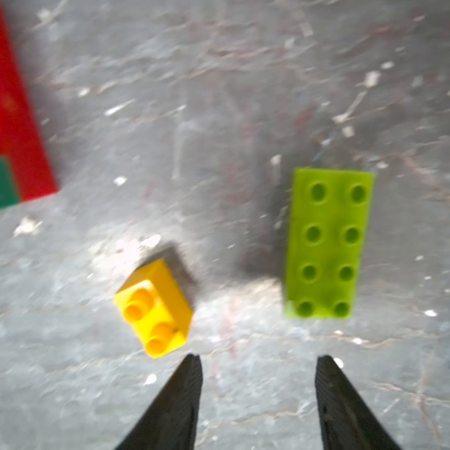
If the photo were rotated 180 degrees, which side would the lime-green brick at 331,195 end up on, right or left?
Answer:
left
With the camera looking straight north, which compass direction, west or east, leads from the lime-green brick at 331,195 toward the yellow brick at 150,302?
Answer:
west
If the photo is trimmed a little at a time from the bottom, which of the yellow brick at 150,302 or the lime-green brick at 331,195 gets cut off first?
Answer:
the yellow brick
